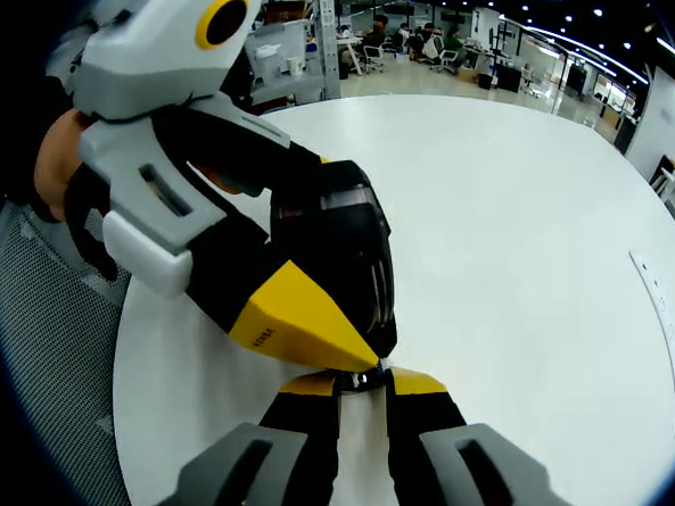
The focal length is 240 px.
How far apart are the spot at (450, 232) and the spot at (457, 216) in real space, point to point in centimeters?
2.1 cm
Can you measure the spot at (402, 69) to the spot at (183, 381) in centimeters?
514.3 cm
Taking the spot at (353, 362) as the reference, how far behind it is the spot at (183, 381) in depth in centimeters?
4.9 cm
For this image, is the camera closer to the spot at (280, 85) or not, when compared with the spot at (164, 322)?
no
